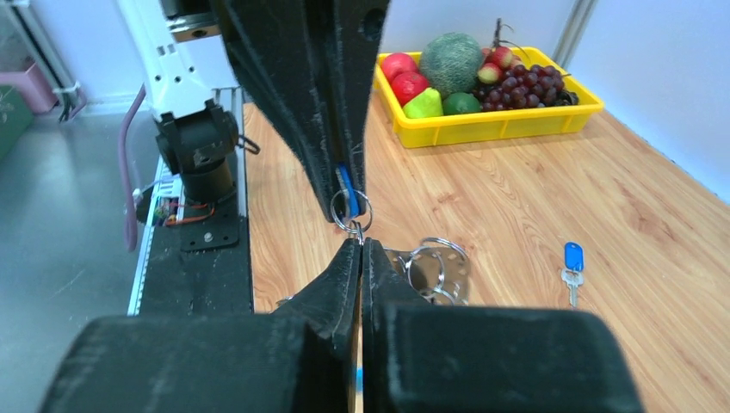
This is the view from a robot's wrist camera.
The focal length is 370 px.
viewer distance to the point at (105,290) (centimeters): 41.5
the point at (195,302) depth (from camera) (centimeters): 40.7
nearer to lens (the point at (630,385) / the point at (652,276)): point at (630,385)
straight-line distance the point at (195,302) to the point at (31,257) (centimeters): 22.2
dist the point at (630,385) to the point at (652,276) (centimeters): 55.8
lens-to-point at (31,257) distance (centimeters): 44.1
estimated depth of the point at (207,79) (centimeters): 72.0
the point at (369,284) camera distance (centimeters): 9.6
